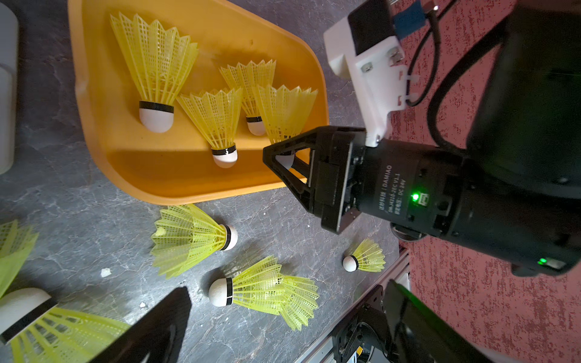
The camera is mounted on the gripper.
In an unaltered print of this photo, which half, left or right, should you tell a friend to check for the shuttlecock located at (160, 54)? left
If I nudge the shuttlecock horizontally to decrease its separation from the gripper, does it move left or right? right
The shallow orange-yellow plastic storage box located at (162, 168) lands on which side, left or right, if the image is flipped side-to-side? right
